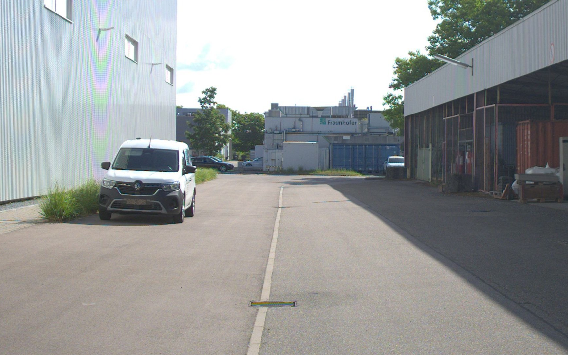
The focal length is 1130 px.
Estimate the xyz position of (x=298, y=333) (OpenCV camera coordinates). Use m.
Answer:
(0.13, 1.38, 10.02)

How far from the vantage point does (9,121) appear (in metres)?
27.7

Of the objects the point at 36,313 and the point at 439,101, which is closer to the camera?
the point at 36,313

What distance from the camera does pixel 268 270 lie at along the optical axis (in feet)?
51.7

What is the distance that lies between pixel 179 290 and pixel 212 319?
2.19 m

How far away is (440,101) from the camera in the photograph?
5724cm

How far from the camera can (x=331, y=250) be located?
60.5ft

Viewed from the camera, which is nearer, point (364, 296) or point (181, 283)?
point (364, 296)

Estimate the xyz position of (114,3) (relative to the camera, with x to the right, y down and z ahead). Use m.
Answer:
(-6.44, -6.58, 42.85)

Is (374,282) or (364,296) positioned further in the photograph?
(374,282)

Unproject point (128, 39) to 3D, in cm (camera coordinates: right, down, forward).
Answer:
(-640, -563, 4642)

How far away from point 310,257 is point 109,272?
395 centimetres

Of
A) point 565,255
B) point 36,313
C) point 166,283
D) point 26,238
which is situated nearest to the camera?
point 36,313

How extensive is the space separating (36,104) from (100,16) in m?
10.1

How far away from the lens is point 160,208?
23.7 metres

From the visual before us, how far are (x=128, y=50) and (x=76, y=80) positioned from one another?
426 inches

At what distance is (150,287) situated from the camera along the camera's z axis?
1316 centimetres

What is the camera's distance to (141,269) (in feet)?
49.6

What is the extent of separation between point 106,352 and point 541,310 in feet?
14.7

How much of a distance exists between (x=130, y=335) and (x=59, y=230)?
11620 mm

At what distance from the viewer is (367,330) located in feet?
33.2

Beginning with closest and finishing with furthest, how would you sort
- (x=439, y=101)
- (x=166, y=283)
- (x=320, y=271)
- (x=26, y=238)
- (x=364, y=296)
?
1. (x=364, y=296)
2. (x=166, y=283)
3. (x=320, y=271)
4. (x=26, y=238)
5. (x=439, y=101)

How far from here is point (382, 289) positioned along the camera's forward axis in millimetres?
13051
